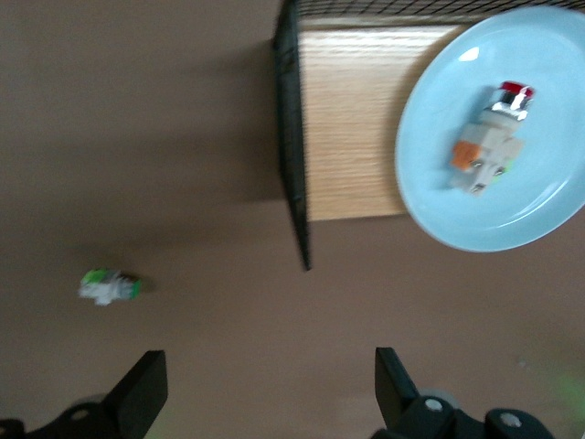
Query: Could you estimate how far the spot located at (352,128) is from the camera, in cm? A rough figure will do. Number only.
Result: 27
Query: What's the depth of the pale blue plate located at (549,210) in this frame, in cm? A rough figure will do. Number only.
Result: 31
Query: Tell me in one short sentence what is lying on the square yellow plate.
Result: The plate is actually round and light blue, and a small whitish object with orange and red parts lies on it.
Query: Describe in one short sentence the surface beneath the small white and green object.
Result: It rests on a plain, brownish surface.
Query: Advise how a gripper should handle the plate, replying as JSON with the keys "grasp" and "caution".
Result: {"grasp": "pinch the rim from the side", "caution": "keep it level so the item on it does not slide off"}
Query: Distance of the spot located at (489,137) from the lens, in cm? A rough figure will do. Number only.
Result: 27
